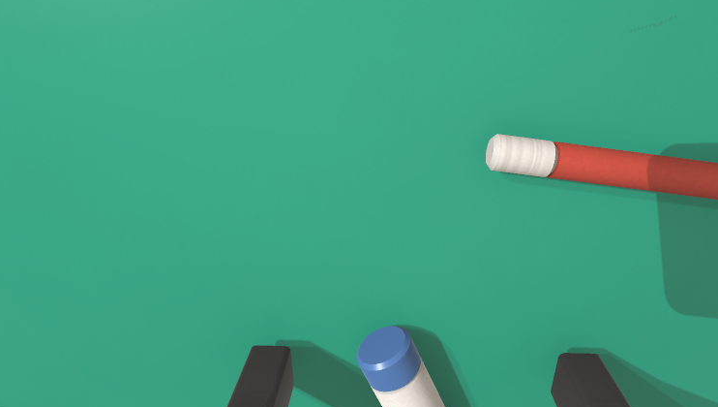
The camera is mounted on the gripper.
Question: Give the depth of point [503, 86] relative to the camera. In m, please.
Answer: 0.087 metres

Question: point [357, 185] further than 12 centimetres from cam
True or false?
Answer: False

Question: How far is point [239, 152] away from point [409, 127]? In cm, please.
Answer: 3.8 centimetres

